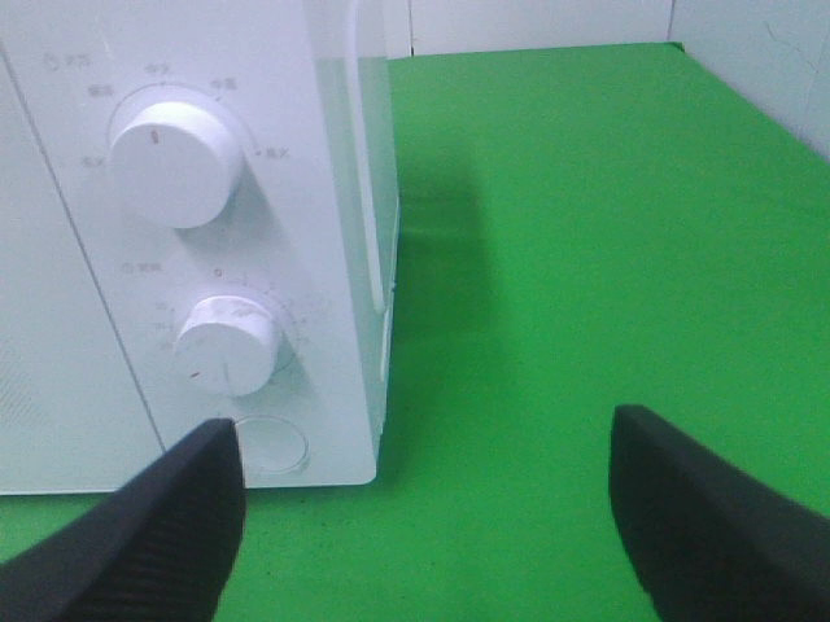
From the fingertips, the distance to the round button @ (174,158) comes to 12.8 centimeters.
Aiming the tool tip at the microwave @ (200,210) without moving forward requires 6.7 centimeters to the left and 2.1 centimeters up.
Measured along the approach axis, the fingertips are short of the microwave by 10.3 centimeters.
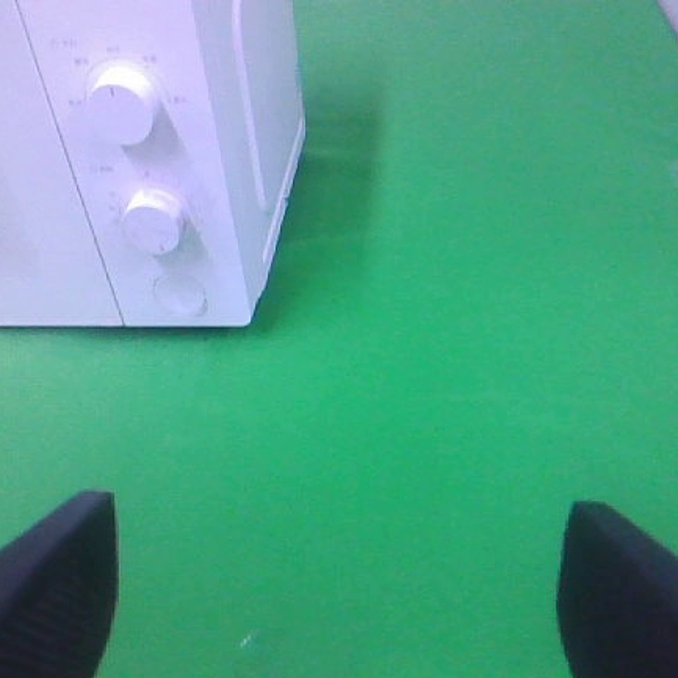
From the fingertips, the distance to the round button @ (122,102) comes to 35.9 centimeters.
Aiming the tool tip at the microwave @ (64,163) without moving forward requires 15.8 centimeters to the left and 0.8 centimeters up.
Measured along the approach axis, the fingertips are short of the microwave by 37.5 centimeters.
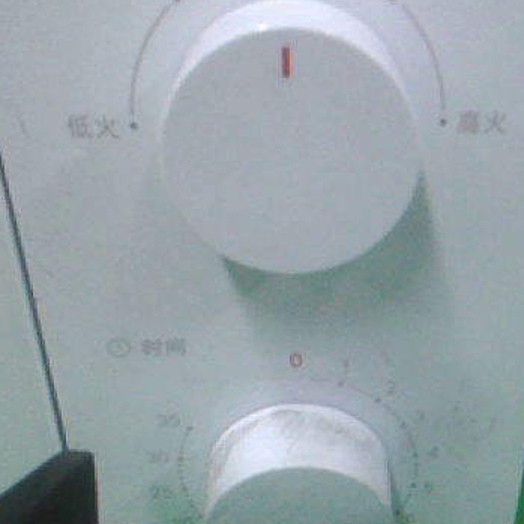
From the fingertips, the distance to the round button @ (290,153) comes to 5.6 centimeters.
